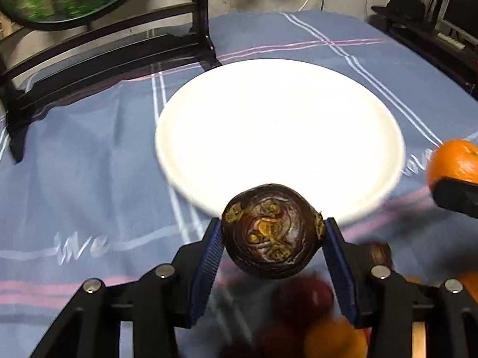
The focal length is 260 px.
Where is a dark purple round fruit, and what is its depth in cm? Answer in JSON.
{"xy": [271, 231], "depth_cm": 10.3}
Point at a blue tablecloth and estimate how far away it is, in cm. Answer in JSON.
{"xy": [64, 185], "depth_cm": 20.6}
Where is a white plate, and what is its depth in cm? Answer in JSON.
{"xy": [272, 127], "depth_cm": 28.9}
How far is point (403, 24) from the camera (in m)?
0.954
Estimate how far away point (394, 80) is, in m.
0.374
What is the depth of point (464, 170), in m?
0.116
